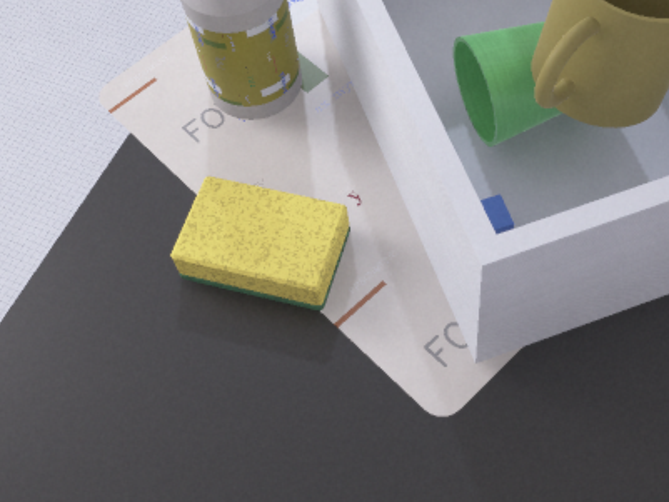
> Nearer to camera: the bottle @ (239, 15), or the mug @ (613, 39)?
The mug.
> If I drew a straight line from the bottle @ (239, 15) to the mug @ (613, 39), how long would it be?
Just about 22.0 centimetres.
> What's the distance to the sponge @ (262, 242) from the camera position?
The depth is 60.6 centimetres.
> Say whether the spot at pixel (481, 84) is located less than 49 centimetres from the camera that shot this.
No
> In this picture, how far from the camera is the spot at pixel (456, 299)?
Maybe 57.9 centimetres.
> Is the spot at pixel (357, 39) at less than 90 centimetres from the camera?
Yes
